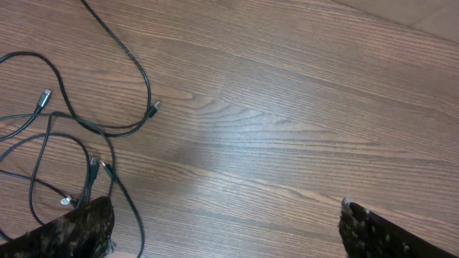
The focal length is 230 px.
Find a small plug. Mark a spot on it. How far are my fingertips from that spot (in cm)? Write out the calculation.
Where the fingertips would meet: at (227, 211), depth ≈ 9.5 cm
Small plug: at (45, 97), depth ≈ 36.6 cm
Ahead = object depth - fingertip depth = 36.6 - 9.5 = 27.1 cm
Right of the fingertips ≈ -29.3 cm
Down from the fingertips ≈ -8.5 cm
Straight-line distance = √(ahead² + right² + down²) = √(27.1² + (-29.3)² + (-8.5)²) = 40.8 cm
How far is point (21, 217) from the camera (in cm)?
36.0
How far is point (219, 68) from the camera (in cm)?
41.8
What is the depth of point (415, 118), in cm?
47.3
